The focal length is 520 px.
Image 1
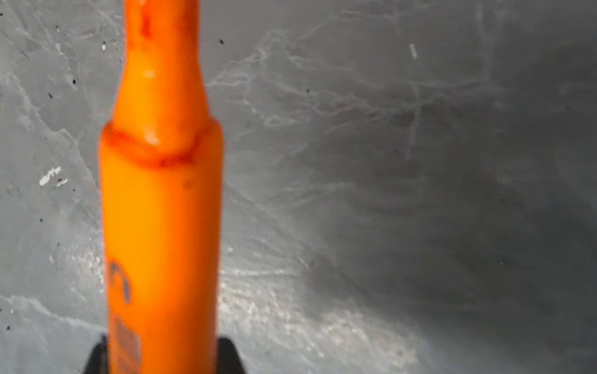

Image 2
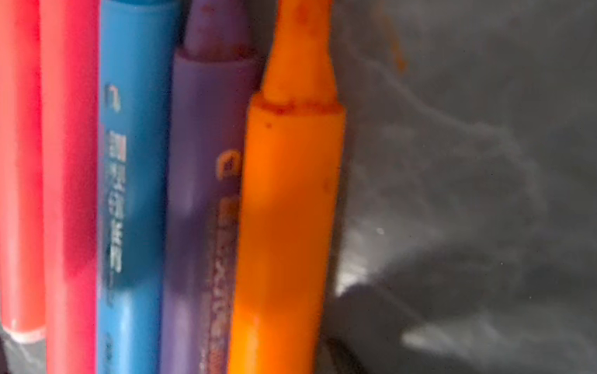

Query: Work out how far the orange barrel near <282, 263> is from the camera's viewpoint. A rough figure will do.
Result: I'd say 0.09 m.
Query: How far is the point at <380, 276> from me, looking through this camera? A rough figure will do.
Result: The point at <380, 276> sits about 0.10 m away.
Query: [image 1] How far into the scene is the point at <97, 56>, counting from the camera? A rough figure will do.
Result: Approximately 0.18 m.
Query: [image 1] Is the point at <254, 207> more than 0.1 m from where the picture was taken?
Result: yes
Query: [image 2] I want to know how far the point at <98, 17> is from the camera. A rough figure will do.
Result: That's 0.09 m.
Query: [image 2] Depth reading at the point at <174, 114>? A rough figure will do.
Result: It's about 0.09 m away.
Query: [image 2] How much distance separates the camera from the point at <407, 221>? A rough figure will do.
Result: Looks like 0.10 m.
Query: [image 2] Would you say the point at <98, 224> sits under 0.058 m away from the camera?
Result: no
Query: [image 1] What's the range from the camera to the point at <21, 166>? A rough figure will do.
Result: Estimated at 0.19 m.
